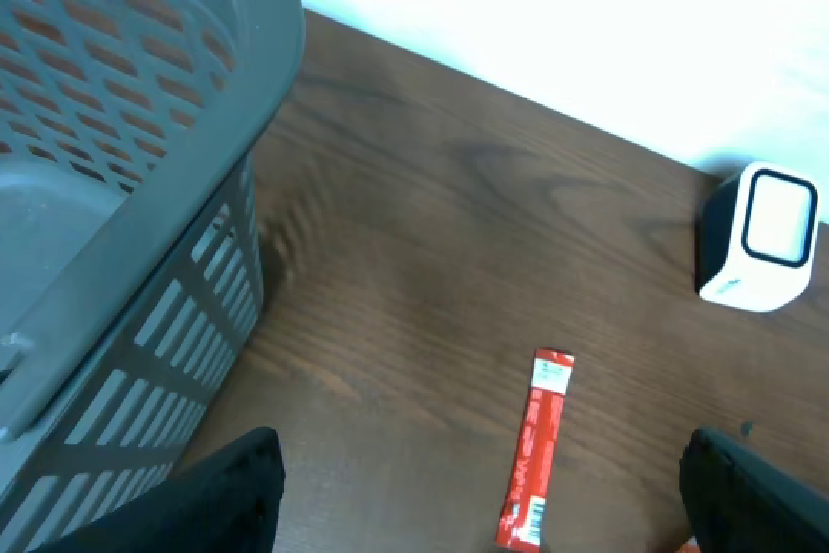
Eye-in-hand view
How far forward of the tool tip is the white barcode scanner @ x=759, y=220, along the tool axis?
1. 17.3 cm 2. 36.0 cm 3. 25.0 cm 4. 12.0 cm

2

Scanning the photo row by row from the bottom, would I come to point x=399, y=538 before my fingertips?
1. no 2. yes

2

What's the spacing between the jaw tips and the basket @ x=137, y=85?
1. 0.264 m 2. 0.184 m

1

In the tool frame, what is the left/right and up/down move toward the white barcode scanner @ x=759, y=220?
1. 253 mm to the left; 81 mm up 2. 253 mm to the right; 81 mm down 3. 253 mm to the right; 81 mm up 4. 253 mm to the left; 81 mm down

2

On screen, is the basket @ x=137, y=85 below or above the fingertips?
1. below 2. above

2

